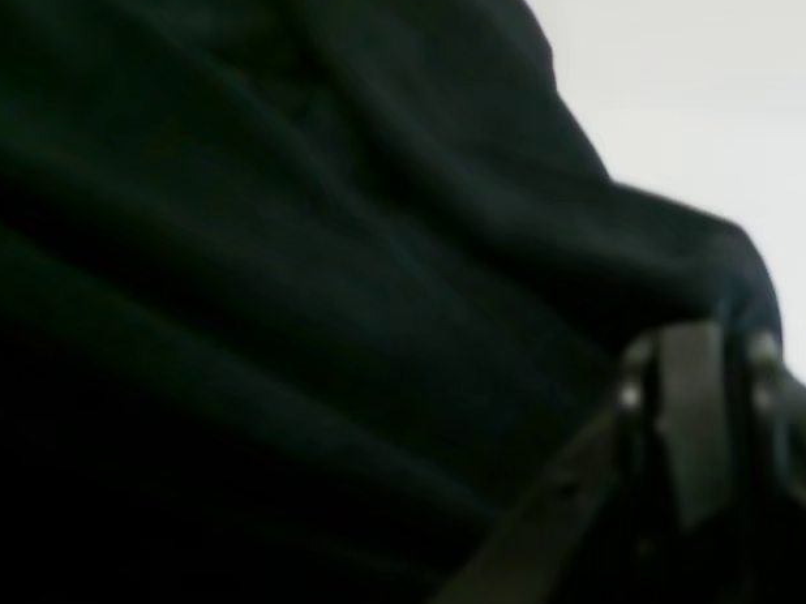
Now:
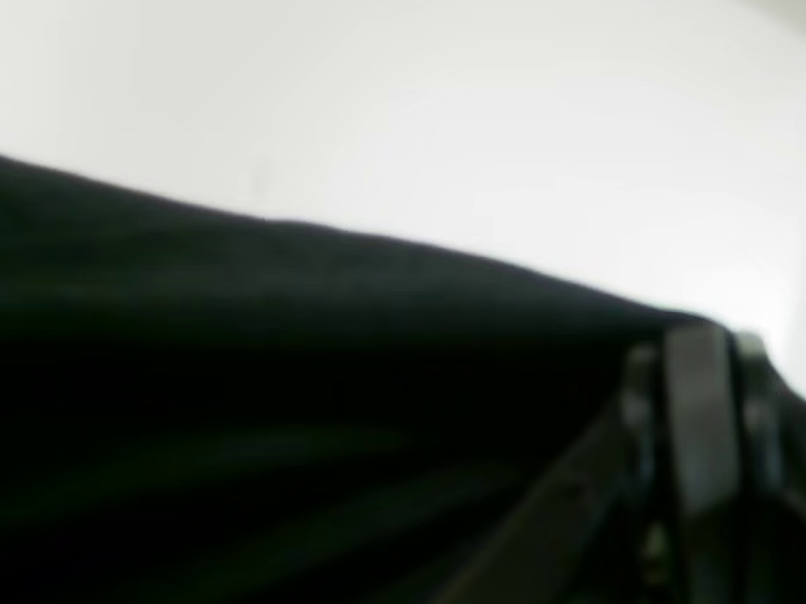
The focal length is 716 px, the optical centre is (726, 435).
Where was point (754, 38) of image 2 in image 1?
out of view
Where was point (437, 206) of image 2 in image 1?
out of view
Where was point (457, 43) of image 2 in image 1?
out of view
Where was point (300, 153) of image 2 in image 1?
out of view
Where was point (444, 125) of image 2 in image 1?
out of view
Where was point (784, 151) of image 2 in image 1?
out of view
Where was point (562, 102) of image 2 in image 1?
out of view
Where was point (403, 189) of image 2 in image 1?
out of view
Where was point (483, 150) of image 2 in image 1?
out of view
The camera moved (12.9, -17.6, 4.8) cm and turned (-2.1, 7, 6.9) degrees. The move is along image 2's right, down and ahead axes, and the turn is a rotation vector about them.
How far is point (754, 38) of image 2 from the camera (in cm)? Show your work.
Same point in image 1: out of view, so can't triangulate
Depth ≈ 34.6 cm
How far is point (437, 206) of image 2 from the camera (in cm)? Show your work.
Same point in image 1: out of view, so can't triangulate
Depth ≈ 26.7 cm
